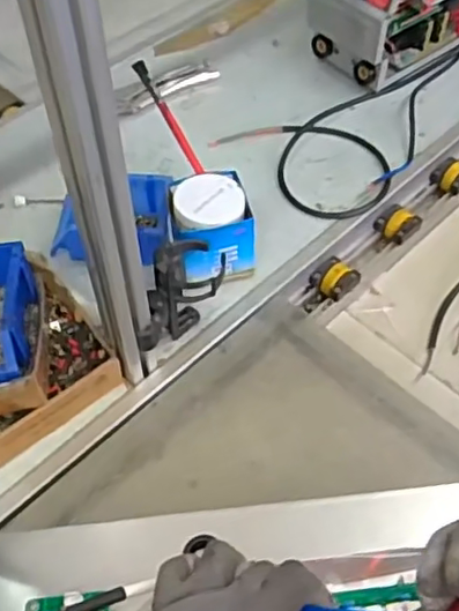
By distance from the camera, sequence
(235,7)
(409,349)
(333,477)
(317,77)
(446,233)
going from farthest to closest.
(235,7) → (317,77) → (446,233) → (409,349) → (333,477)

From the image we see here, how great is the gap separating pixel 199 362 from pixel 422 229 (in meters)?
0.435

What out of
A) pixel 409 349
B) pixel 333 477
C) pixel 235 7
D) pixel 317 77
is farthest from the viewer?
pixel 235 7

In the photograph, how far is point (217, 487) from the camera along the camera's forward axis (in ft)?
2.494

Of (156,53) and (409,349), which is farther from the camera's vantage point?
(156,53)

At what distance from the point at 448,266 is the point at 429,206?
10.7 cm

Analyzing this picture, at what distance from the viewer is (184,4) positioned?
1335 millimetres

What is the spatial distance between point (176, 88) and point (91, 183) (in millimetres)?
648

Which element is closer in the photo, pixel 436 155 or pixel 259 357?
pixel 259 357

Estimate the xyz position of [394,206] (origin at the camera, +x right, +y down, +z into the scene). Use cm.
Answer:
(25.0, -14.9, 103.9)

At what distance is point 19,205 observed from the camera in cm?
99.8

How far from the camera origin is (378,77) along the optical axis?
113.6 centimetres

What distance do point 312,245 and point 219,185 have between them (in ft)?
0.581

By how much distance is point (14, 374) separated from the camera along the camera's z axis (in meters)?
0.693

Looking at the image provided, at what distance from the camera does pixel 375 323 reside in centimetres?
97.3

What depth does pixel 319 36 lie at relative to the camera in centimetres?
116.9

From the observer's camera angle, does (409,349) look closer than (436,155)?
Yes

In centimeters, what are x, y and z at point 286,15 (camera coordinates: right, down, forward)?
(10.6, -53.8, 130.6)

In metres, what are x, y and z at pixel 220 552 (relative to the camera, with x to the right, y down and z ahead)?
(-0.005, 0.143, 0.391)

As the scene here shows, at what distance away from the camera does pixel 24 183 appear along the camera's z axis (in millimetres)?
1017

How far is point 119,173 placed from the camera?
58.1cm

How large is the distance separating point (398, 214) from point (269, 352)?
33.6 centimetres

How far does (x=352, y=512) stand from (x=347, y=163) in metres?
0.643
